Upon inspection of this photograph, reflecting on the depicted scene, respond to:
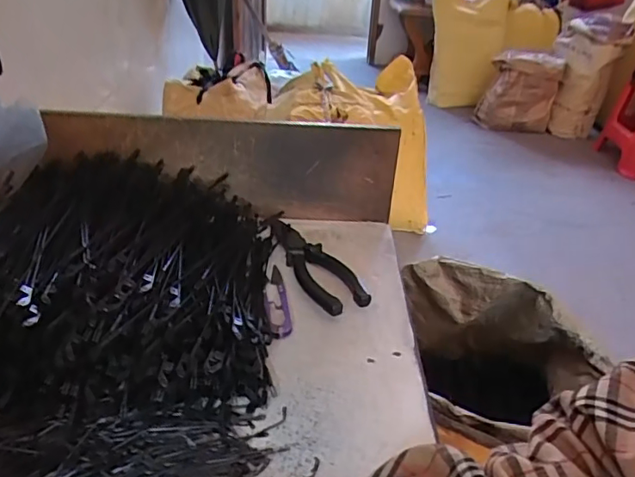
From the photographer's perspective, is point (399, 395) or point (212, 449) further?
point (399, 395)

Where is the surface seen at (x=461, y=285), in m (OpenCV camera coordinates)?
(0.227, 0.074, 0.837)

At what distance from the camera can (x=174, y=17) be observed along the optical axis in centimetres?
223.7

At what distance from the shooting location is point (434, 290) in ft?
2.792

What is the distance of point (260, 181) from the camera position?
603 mm

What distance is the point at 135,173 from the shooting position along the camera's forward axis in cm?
56.1

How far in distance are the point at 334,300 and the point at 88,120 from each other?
335 millimetres

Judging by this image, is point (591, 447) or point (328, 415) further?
point (328, 415)

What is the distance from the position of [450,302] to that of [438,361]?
112 millimetres

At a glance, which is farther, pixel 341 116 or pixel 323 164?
pixel 341 116

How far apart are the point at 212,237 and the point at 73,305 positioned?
154mm

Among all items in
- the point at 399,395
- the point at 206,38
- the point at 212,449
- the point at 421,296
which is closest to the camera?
the point at 212,449

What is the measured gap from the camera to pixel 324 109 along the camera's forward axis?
1580 millimetres

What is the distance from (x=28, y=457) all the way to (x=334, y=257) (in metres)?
0.306

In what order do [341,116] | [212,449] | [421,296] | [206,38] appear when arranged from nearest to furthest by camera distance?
[212,449]
[421,296]
[341,116]
[206,38]

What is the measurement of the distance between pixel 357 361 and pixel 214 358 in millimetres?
120

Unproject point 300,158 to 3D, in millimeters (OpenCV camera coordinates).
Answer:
(-19, -89, 594)

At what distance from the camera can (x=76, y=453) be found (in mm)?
331

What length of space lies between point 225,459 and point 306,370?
9.8 cm

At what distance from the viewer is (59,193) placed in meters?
0.491

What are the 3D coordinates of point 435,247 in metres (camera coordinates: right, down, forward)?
(0.499, 0.038, 2.239)

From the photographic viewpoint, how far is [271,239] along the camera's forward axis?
56.3 cm

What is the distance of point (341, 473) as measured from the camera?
0.345 metres
